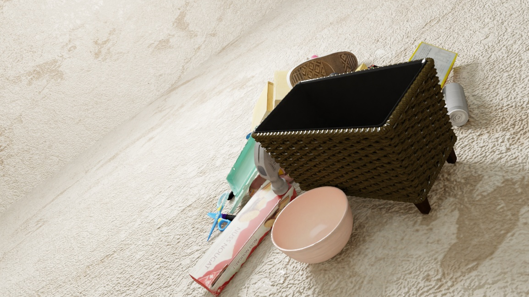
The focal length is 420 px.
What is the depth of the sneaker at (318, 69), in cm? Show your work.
Edge pixels: (287, 76), (357, 58)
Physical size parallel to the image plane: about 21.9 cm
Apparent size = sqrt((357 - 287)^2 + (76 - 58)^2) = 72 px
Depth = focal length * physical size / apparent size = 420 * 21.9 / 72 = 127.8 cm
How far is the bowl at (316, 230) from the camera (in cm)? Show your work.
Edge pixels: (272, 225), (352, 225)
Physical size parallel to the image plane: about 14.2 cm
Apparent size = 352 - 272 = 80 px
Depth = focal length * physical size / apparent size = 420 * 14.2 / 80 = 74.5 cm
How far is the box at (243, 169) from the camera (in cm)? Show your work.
Edge pixels: (249, 134), (227, 212)
Physical size parallel to the image plane: about 19.5 cm
Apparent size = sqrt((249 - 227)^2 + (212 - 134)^2) = 81 px
Depth = focal length * physical size / apparent size = 420 * 19.5 / 81 = 101.1 cm
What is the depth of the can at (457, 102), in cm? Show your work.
Edge pixels: (451, 82), (462, 125)
Physical size parallel to the image plane: about 8.9 cm
Apparent size = sqrt((462 - 451)^2 + (125 - 82)^2) = 44 px
Depth = focal length * physical size / apparent size = 420 * 8.9 / 44 = 85.0 cm
